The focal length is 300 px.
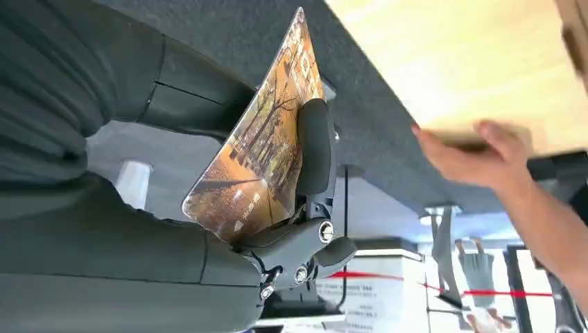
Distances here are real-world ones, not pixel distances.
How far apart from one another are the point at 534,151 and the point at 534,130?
0.212 feet

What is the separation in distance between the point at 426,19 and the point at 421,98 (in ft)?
0.36

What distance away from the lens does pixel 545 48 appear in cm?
25.1

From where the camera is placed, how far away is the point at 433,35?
24.8 centimetres

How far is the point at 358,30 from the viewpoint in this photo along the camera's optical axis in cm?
24.9

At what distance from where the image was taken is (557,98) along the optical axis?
1.008 feet

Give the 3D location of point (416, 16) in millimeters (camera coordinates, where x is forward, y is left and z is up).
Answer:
(234, -96, 119)

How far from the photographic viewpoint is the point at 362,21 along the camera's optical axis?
241 mm

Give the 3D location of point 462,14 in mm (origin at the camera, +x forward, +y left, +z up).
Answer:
(230, -130, 119)

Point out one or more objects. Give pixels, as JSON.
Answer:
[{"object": "card", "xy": [260, 149]}]

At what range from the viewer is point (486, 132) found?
1.187 feet

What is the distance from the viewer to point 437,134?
1.300ft

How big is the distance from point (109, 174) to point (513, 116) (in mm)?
3165

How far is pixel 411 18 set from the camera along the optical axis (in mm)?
236

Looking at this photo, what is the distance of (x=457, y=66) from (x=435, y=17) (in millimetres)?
67
